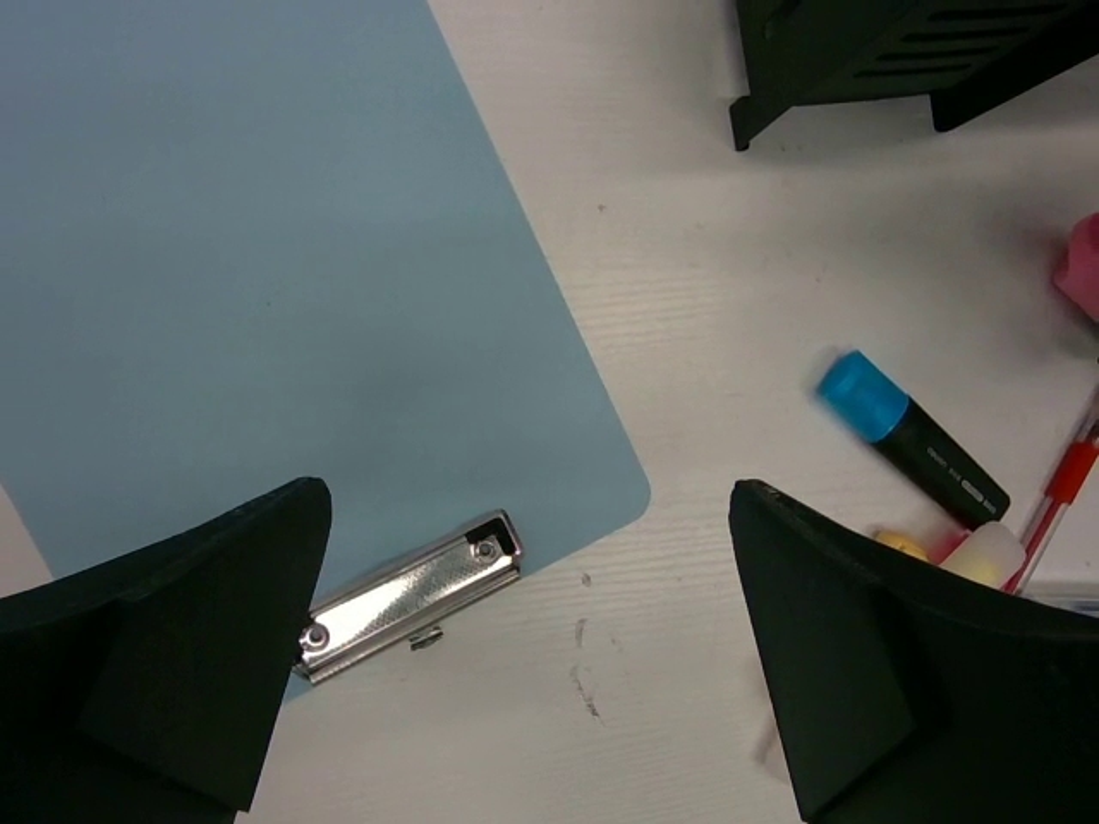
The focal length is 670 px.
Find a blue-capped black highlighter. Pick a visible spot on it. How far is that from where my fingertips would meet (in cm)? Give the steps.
Where the fingertips would meet: at (527, 495), depth ≈ 14.9 cm
Blue-capped black highlighter: at (871, 404), depth ≈ 27.9 cm
Forward = object depth - fingertip depth = 27.9 - 14.9 = 13.0 cm
Right of the fingertips ≈ 13.8 cm
Down from the fingertips ≈ -2.3 cm
Total distance = √(forward² + right² + down²) = √(13.0² + 13.8² + (-2.3)²) = 19.1 cm
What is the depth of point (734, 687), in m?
0.288
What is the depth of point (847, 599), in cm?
9.2
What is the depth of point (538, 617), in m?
0.274
